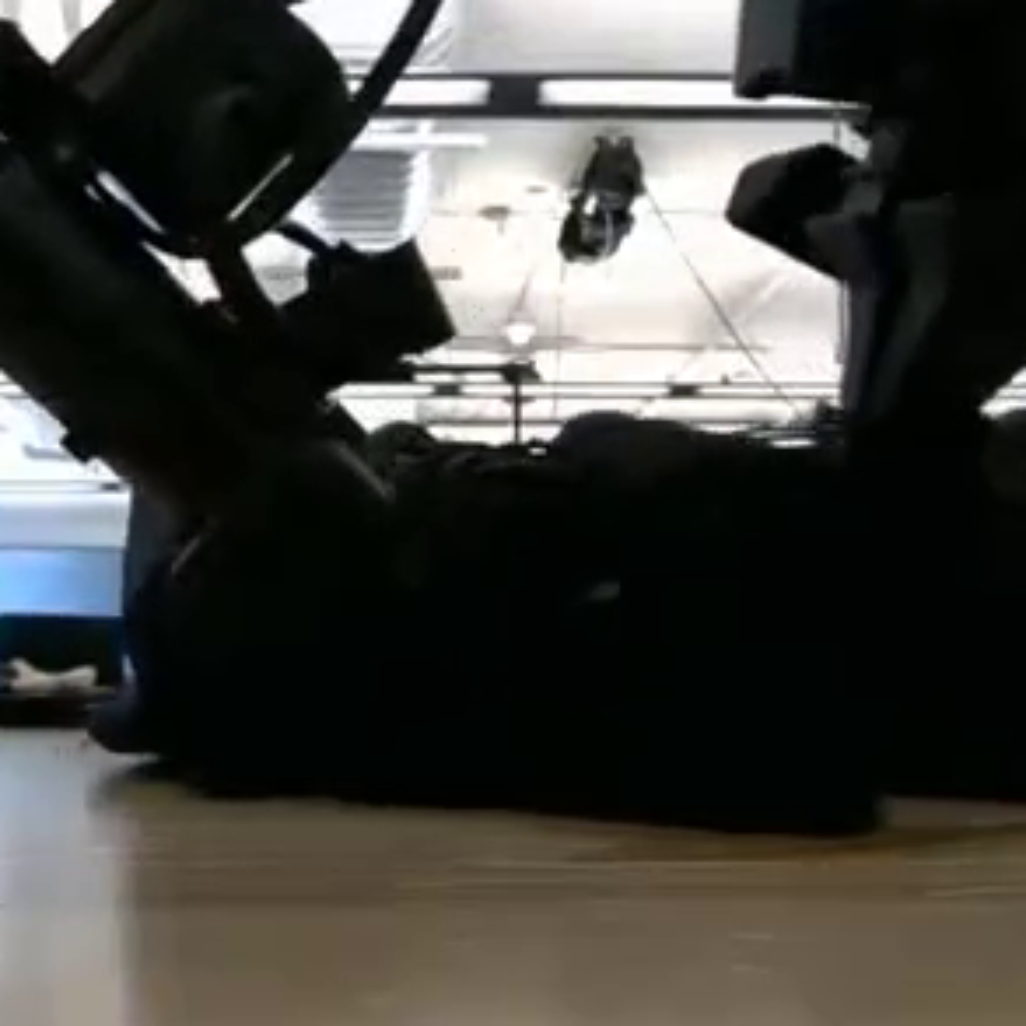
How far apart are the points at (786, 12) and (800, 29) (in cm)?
0.9
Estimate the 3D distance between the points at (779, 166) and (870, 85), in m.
0.056
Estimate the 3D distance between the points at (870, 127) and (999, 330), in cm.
7.1
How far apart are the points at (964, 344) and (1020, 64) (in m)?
0.068
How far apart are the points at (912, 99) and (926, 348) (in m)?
0.071
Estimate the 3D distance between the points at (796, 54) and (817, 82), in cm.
3.1
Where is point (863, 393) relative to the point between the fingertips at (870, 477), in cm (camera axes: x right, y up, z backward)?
-0.2, 2.4, -0.1
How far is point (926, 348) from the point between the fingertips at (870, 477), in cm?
3.8
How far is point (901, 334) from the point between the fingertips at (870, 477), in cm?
4.0
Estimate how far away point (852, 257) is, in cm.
32.6
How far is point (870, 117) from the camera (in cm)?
32.3
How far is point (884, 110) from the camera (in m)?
0.320
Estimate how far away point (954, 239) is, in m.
0.286
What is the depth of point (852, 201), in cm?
33.5
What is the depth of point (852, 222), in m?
0.319
